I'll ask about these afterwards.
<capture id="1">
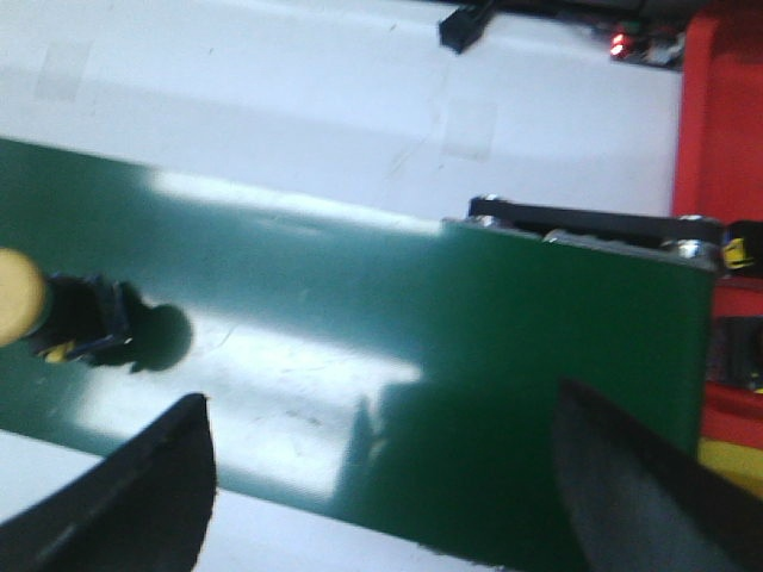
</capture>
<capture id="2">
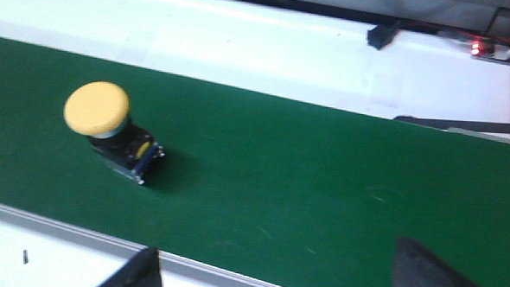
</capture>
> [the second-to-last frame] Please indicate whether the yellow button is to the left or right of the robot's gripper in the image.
left
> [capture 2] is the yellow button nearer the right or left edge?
left
